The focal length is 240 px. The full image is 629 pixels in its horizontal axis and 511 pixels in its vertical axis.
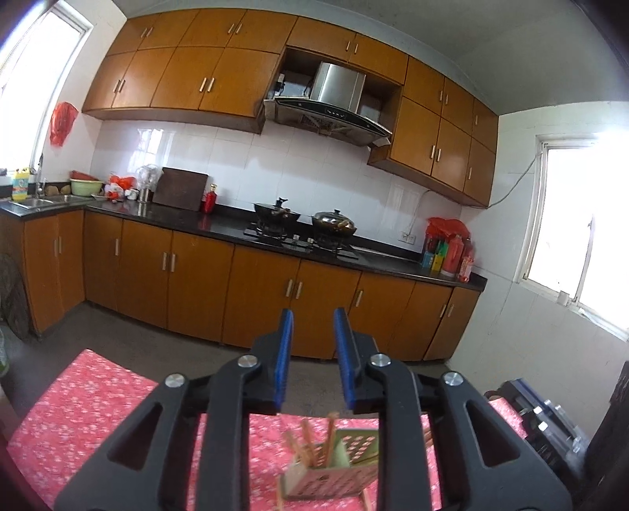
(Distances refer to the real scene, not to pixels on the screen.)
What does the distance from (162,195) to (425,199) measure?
232.1 centimetres

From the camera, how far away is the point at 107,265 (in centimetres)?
119.3

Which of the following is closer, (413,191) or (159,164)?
(159,164)

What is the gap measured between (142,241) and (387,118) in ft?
6.47

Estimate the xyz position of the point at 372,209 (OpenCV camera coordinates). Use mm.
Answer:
(509, -409, 2016)

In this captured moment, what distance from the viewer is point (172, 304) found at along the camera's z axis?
133.7cm

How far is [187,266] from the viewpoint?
1.30m

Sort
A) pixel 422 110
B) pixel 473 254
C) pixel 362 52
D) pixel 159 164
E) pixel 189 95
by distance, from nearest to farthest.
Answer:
1. pixel 189 95
2. pixel 362 52
3. pixel 422 110
4. pixel 159 164
5. pixel 473 254

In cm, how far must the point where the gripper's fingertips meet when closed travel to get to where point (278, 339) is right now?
4.3

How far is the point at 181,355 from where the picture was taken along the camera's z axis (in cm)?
127.2

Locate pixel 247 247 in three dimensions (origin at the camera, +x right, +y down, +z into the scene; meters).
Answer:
(-0.377, -0.051, 1.335)

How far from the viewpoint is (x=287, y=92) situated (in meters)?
1.64

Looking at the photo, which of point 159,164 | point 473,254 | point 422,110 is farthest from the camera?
point 473,254

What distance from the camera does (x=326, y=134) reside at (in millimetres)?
1692

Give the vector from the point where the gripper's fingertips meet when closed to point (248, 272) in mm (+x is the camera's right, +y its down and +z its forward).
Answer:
(-380, 57, 1239)

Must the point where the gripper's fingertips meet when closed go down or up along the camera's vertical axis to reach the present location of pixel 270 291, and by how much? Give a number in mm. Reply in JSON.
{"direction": "down", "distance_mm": 169}

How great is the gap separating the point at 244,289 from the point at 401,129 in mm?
1545

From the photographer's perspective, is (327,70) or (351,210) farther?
(351,210)

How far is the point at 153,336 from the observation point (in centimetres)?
131.6

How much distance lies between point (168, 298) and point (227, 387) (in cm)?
156.7

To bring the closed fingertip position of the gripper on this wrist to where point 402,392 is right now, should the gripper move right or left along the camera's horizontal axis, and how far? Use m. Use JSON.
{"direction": "right", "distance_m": 0.027}

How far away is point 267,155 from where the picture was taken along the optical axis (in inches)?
69.71

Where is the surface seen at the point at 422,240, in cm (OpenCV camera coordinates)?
(104.7, -15.5, 216.4)

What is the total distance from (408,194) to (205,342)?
6.782ft

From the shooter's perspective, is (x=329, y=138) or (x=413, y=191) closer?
(x=329, y=138)

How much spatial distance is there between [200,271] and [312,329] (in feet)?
2.61

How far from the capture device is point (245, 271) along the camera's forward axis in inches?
53.74
